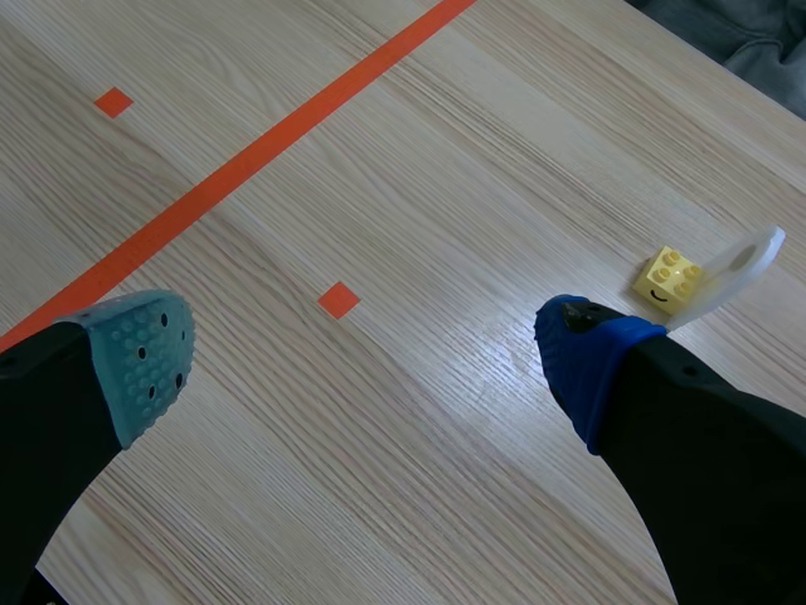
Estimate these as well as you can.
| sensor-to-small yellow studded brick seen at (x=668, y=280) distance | 34.0 cm |
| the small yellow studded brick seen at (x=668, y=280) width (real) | 3.6 cm |
